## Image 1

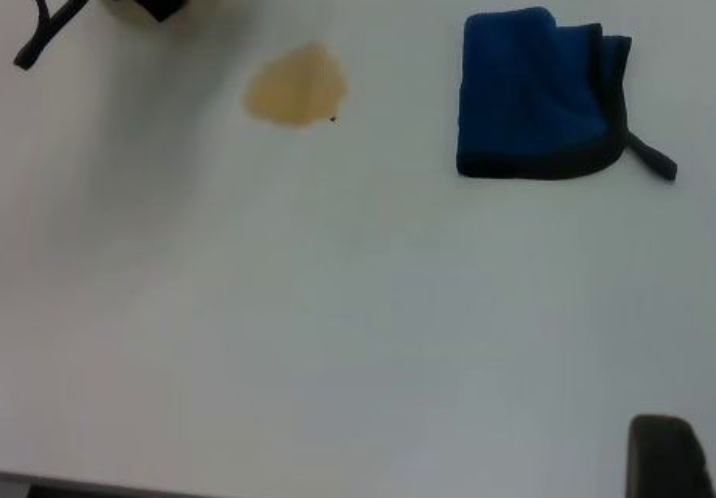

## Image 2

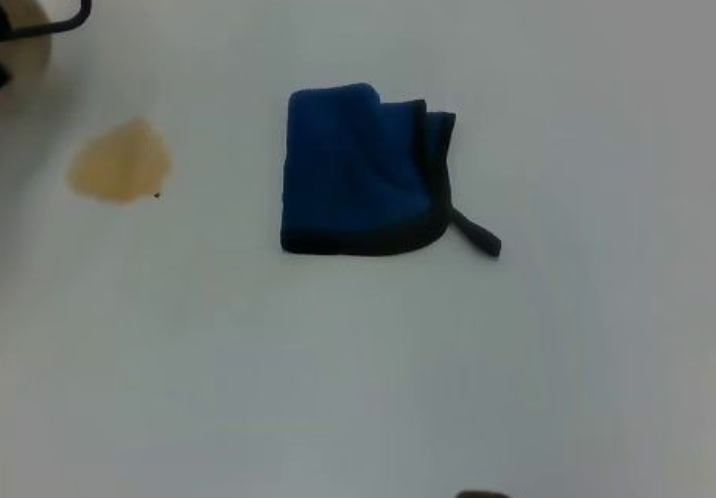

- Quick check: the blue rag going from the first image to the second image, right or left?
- Left.
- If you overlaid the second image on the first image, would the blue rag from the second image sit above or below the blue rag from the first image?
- Below.
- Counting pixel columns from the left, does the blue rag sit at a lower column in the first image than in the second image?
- No.
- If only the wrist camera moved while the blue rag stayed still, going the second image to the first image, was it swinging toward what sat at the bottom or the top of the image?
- The bottom.
